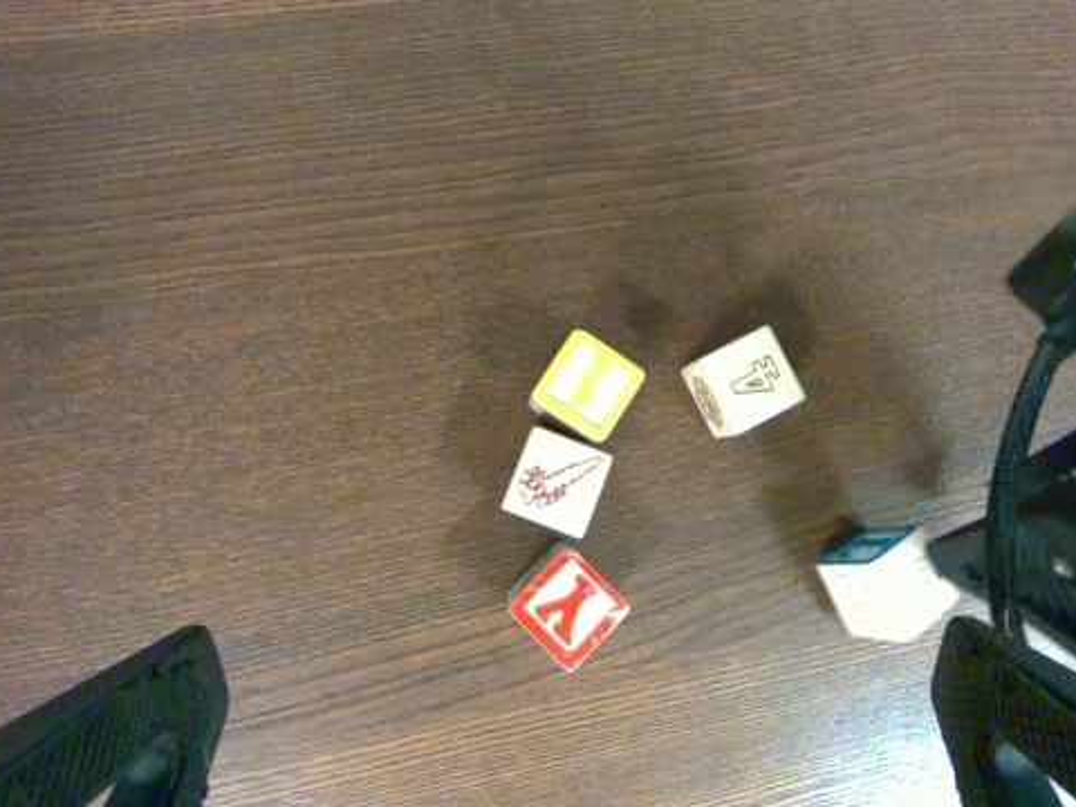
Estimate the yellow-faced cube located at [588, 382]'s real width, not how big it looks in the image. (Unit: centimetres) That'd be about 3.0 centimetres.
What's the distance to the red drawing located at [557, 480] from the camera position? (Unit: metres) Close to 0.249 metres.
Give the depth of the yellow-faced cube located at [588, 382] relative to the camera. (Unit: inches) Roughly 9.9 inches from the viewpoint.
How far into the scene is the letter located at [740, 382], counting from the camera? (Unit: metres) Around 0.260 metres.
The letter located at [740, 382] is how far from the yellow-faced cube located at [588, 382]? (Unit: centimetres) Around 5.5 centimetres.
